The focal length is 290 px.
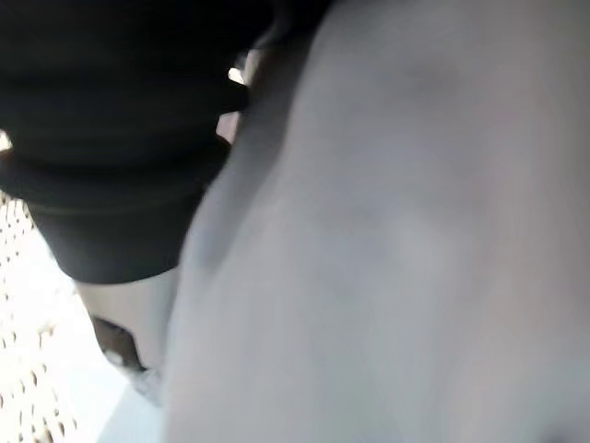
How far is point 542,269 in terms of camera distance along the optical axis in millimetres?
73

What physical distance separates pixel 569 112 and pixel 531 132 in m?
0.011

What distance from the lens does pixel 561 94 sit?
2.98 inches

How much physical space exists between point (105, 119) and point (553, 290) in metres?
0.124

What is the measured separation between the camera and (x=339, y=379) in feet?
0.272

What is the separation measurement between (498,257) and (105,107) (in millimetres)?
111

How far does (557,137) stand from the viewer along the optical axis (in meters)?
0.076

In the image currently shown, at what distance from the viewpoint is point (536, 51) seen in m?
0.077

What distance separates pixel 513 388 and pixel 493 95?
3.02 inches

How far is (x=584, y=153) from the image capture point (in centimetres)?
7.5

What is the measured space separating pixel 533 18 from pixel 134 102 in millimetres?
111

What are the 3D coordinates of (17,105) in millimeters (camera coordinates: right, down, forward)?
(-71, -35, 78)

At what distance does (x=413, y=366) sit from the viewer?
7.9 centimetres

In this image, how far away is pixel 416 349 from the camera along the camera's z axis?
3.11 inches

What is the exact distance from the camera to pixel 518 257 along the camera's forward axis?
7.5 centimetres

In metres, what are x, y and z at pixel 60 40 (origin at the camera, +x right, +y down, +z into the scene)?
(-0.052, -0.046, 0.068)

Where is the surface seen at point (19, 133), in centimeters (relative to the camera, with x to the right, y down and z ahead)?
(-7.5, -2.9, 8.3)

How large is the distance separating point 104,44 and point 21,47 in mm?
20
